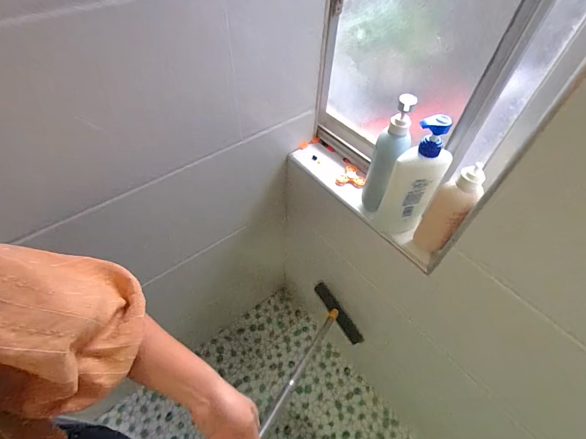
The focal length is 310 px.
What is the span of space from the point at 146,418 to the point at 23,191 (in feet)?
3.219

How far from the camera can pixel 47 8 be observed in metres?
0.368

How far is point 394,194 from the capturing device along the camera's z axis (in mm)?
615

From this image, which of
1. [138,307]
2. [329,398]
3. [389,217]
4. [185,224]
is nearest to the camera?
[138,307]

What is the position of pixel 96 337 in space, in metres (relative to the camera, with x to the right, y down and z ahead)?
(-0.212, 0.127, 0.337)

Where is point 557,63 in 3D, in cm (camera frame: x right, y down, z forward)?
(38.4, -22.6, 45.5)

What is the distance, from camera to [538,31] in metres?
0.443

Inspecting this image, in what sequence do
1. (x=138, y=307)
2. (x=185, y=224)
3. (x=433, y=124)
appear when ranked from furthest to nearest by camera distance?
(x=185, y=224), (x=433, y=124), (x=138, y=307)

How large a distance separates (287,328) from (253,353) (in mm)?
171

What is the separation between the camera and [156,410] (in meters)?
1.128

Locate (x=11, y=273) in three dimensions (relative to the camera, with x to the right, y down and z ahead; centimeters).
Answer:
(-19.5, 3.7, 21.7)

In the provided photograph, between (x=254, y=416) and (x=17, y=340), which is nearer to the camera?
(x=17, y=340)

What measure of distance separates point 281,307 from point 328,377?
335 millimetres

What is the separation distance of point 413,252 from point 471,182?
20.8cm

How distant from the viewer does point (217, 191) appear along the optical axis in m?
0.808

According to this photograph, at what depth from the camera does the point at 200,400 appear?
15.20 inches

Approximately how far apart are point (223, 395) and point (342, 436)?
0.940 meters

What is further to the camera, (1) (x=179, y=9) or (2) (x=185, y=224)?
(2) (x=185, y=224)

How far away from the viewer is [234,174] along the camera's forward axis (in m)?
0.790

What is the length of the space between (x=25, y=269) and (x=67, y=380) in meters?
0.111

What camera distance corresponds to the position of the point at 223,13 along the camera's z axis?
0.480m

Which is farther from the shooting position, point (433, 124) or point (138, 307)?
point (433, 124)

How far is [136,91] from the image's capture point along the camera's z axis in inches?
20.47
